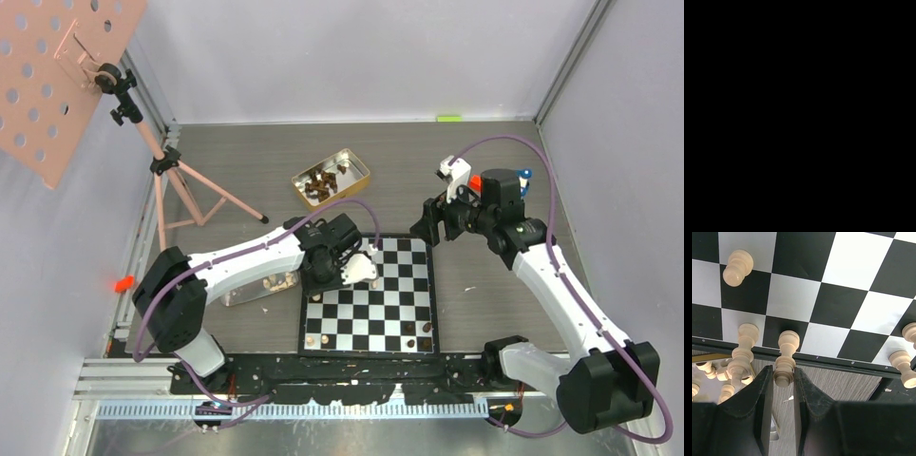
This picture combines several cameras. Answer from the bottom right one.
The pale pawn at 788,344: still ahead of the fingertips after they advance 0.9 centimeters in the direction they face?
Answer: Yes.
